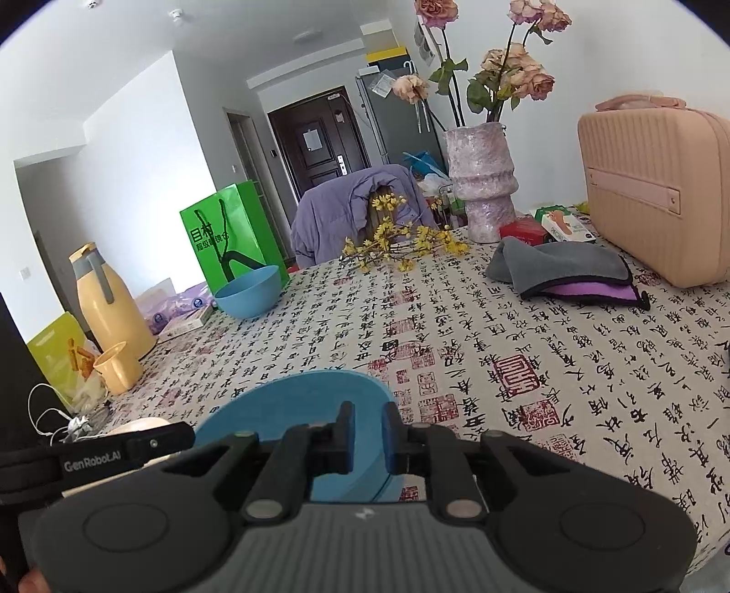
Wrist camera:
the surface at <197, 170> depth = 7.9 feet
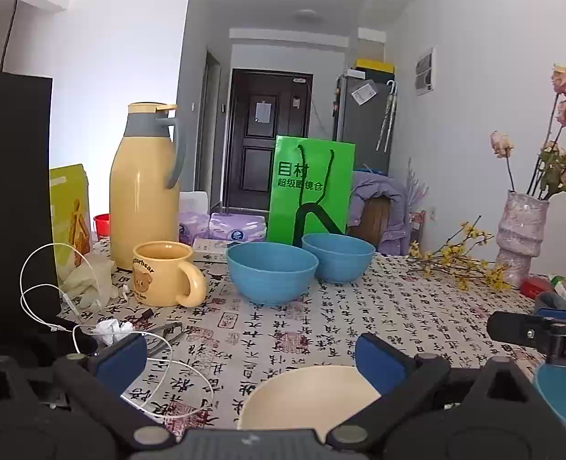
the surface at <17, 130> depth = 0.9 feet
